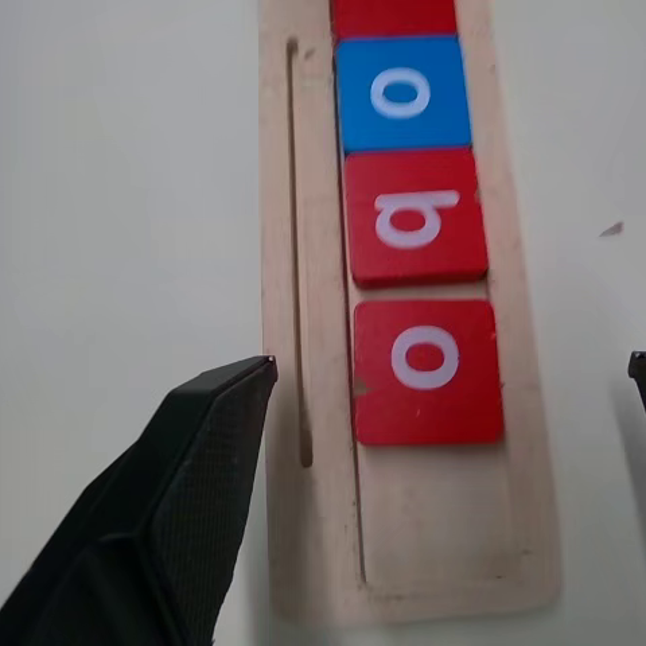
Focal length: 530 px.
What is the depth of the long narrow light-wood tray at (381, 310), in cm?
12.8
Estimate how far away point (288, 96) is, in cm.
13.7
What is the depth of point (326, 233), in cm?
13.1
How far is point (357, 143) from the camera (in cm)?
13.0
